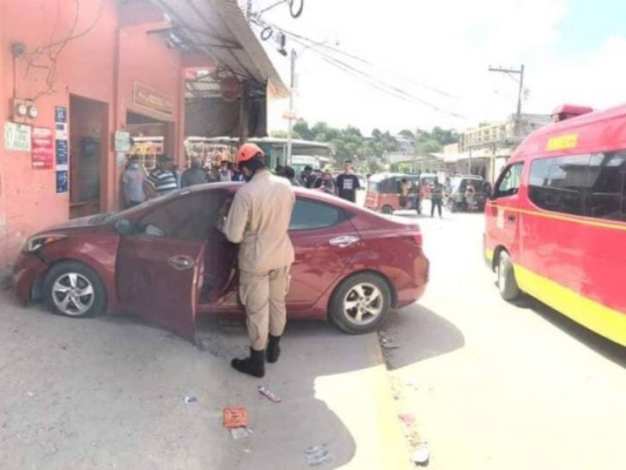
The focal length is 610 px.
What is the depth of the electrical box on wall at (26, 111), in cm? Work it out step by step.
Opposite edges: (11, 111), (38, 111)
Actual span: about 31.9 cm
Span in pixels = 38 - 11 = 27 px
Distance from the camera = focal length * actual span / span in pixels = 610 * 31.9 / 27 = 720.7 cm
